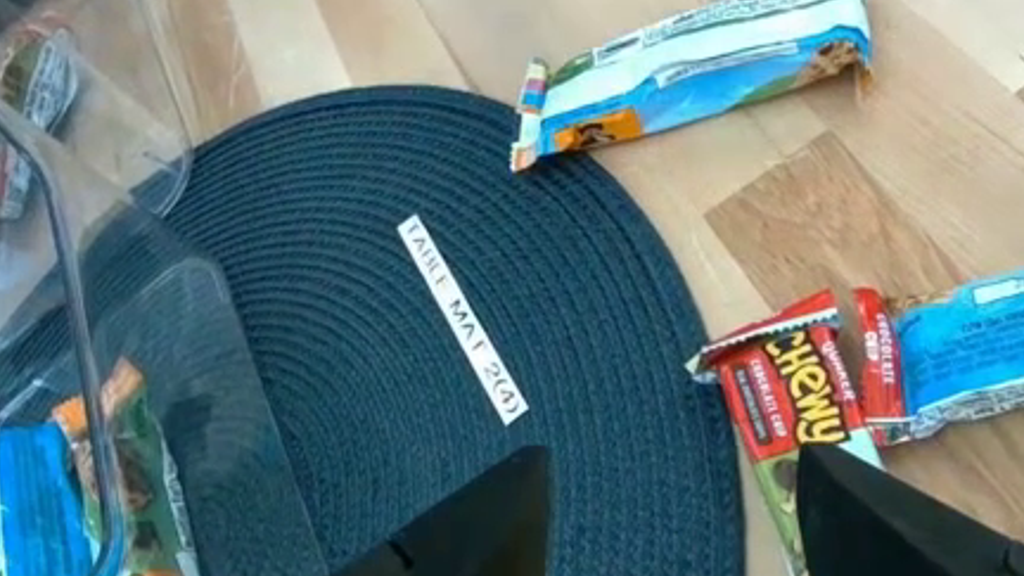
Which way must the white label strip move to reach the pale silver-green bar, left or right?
Right.

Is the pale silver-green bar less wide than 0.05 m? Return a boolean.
True

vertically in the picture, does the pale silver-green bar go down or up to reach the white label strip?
Down.

